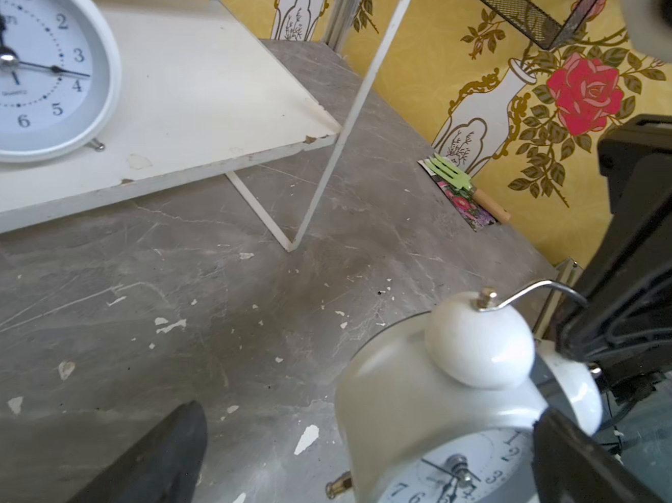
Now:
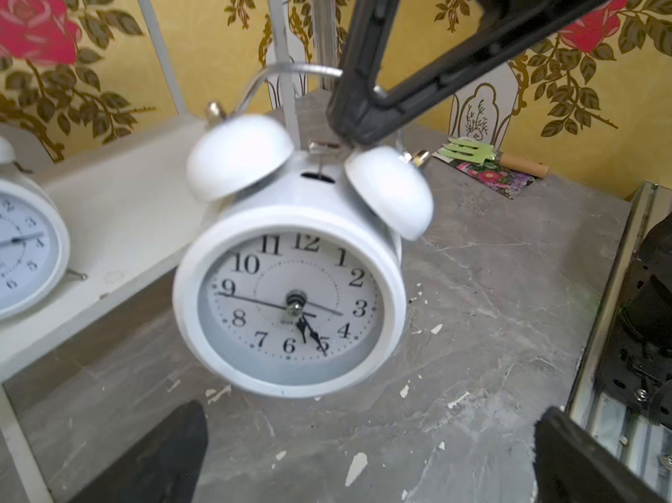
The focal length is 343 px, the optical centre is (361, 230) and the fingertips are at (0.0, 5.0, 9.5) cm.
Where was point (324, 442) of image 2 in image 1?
[279, 406]
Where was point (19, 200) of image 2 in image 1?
[84, 22]
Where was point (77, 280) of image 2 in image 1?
[92, 148]
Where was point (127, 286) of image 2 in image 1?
[154, 180]
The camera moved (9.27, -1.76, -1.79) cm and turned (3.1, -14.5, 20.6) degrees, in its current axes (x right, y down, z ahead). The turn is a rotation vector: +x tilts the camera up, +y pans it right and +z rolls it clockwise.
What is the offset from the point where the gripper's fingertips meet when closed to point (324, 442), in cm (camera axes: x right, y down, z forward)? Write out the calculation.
Match in image 1: (279, 406)
Lens distortion: small
Without the rotation = (279, 406) rotated by (-3.1, 14.5, -20.6) degrees = (436, 432)
Shift in x = 436 - 324 = 112 px
Pixels from centre = 436 - 361 = 75 px
Depth = (focal length · move right - pixels from centre · move ahead) / shift = (343 · 9.27 - 75 · (-1.79)) / 112 = (3179.61 - (-134.25)) / 112 = 3313.86 / 112 = 29.6 cm
Right of the camera ≈ -3.2 cm
Down from the camera ≈ 17.2 cm
From the fingertips = (right, down, depth) - fingertips = (-3.2, 17.2, 29.6) - (0.0, 5.0, 9.5) = (-3.2, 12.2, 20.1) cm
Would the fingertips close on that exact spot? no
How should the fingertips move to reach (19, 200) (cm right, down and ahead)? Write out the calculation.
Match in image 1: (84, 22)
Lens distortion: small
Without the rotation = (84, 22) rotated by (-3.1, 14.5, -20.6) degrees = (168, 153)
Shift in x = 168 - 19 = 149 px
Pixels from centre = 168 - 361 = -193 px
Depth = (focal length · move right - pixels from centre · move ahead) / shift = (343 · 9.27 - (-193) · (-1.79)) / 149 = (3179.61 - 345.47) / 149 = 2834.14 / 149 = 19.0 cm
Right of the camera = (x - centre x) · depth / focal length = (19 - 361) · 19.0 / 343 = -18.9 cm
Down from the camera = (y - centre y) · depth / focal length = (200 - 230) · 19.0 / 343 = -1.7 cm
From the fingertips = (right, down, depth) - fingertips = (-18.9, -1.7, 19.0) - (0.0, 5.0, 9.5) = (-18.9, -6.7, 9.5) cm
Would the fingertips close on that exact spot? no
